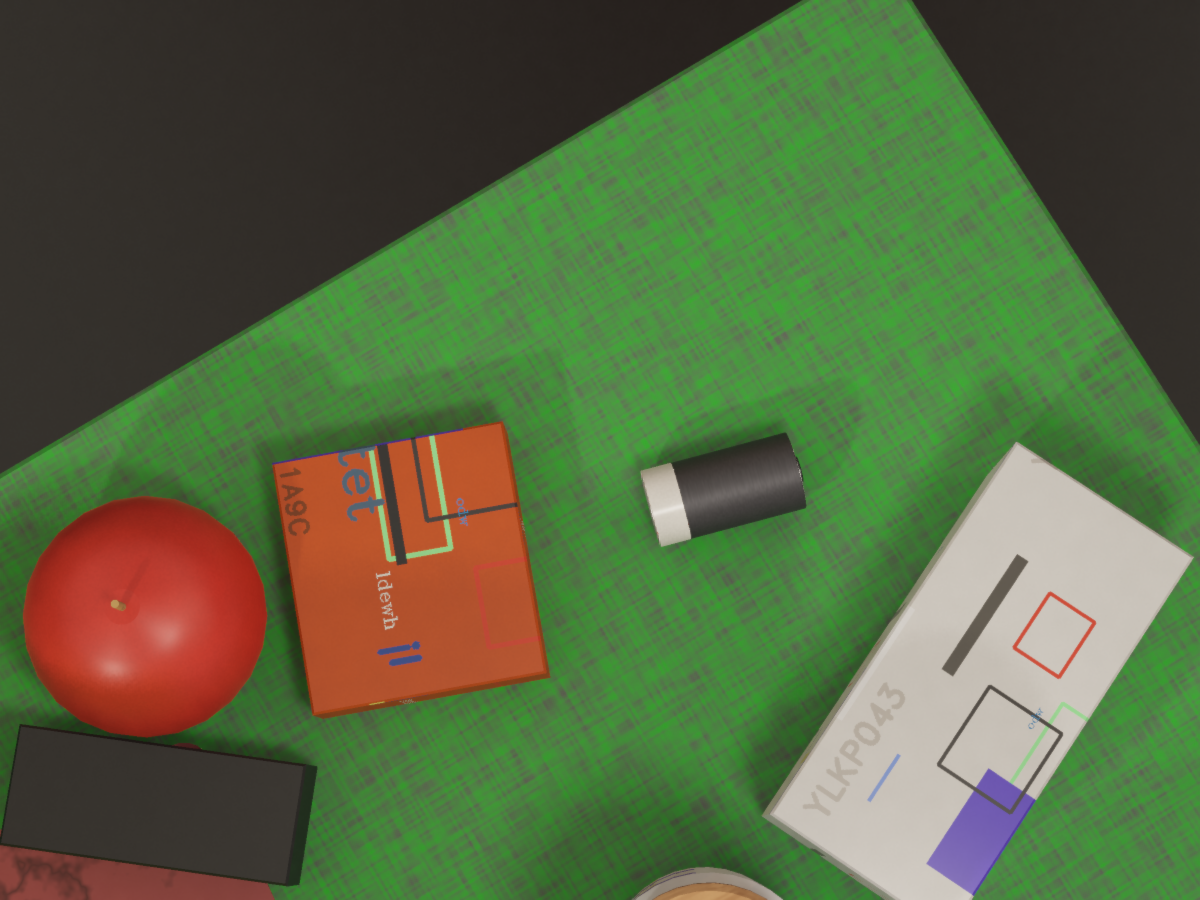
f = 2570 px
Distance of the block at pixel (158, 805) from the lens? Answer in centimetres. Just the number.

82.4

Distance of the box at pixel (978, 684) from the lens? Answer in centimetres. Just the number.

77.2

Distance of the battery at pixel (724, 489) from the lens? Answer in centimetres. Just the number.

83.6

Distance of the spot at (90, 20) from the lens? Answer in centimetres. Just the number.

176.8

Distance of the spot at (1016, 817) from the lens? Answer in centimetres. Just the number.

76.6

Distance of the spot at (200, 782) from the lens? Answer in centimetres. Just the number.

82.5

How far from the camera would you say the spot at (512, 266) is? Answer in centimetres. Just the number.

87.6

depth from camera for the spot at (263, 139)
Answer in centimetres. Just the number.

175.2

